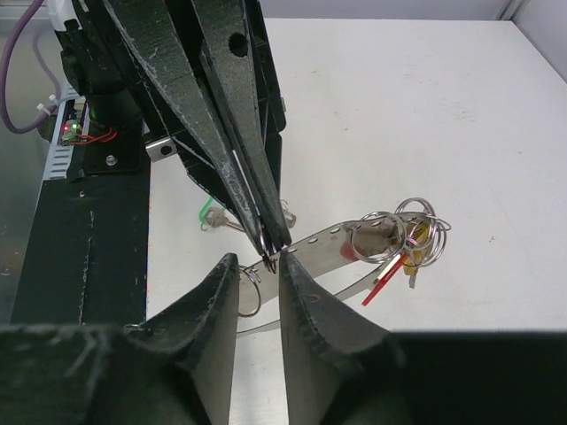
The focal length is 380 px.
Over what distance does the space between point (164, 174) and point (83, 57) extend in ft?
0.504

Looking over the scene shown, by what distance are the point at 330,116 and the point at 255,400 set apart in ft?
1.311

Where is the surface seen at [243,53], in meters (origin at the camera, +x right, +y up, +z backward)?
(-0.016, 0.064, -0.154)

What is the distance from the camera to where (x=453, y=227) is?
48.0cm

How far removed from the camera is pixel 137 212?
43.4 centimetres

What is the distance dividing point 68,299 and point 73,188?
0.143 metres

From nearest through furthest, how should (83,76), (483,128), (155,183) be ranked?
(83,76) < (155,183) < (483,128)

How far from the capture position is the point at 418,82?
2.124 ft

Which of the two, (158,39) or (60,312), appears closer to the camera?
(158,39)

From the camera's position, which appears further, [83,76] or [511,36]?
[511,36]

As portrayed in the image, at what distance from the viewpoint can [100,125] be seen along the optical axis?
1.602 ft

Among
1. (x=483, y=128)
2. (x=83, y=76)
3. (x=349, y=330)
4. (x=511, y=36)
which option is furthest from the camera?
(x=511, y=36)

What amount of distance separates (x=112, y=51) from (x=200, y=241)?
28.2 centimetres

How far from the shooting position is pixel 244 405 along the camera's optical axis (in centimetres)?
33.5

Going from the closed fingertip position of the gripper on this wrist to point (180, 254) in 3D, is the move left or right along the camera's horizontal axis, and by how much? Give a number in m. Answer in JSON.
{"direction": "left", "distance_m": 0.103}

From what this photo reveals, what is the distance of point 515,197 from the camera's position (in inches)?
20.65

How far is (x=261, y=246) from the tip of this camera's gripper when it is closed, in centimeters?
0.7

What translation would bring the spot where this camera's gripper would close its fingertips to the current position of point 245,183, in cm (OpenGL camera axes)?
(-0.5, 3.1, -0.3)

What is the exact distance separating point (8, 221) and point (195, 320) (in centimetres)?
43.4

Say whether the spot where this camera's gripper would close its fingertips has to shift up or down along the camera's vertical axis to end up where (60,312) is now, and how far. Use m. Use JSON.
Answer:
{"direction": "down", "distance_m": 0.079}

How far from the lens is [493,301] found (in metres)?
0.428

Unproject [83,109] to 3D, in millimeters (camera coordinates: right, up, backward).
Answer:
(-281, 145, -520)

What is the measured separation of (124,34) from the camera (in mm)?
139

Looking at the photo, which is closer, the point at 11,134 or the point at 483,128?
the point at 11,134

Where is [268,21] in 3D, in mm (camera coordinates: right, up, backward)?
(-28, 350, -701)

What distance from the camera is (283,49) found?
656mm

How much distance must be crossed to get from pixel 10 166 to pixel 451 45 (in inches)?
29.44
